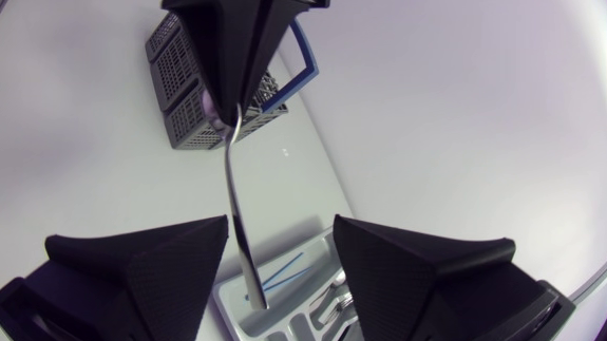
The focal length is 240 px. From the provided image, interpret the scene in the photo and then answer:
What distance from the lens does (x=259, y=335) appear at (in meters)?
0.245

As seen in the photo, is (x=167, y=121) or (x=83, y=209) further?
(x=167, y=121)

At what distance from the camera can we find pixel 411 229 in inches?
28.11

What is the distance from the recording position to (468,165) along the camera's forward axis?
0.618 m

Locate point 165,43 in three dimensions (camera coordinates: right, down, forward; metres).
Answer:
(-0.202, -0.187, 0.275)

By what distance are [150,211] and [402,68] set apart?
76.1 cm

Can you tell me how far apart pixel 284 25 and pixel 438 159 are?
2.285 ft

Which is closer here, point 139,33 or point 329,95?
point 139,33

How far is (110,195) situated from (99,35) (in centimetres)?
25.5

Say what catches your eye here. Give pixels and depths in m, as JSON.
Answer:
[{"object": "blue handle", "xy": [309, 59], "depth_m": 0.263}]

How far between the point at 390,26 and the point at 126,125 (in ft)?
2.611

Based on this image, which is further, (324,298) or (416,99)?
(416,99)

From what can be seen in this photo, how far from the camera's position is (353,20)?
0.715 metres

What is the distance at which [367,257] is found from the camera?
0.265ft

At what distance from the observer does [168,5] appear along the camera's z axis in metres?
0.088

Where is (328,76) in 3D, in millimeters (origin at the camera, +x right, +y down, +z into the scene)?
(91, -323, 782)

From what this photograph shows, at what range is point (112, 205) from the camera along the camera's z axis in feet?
0.636

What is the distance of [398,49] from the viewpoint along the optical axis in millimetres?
667
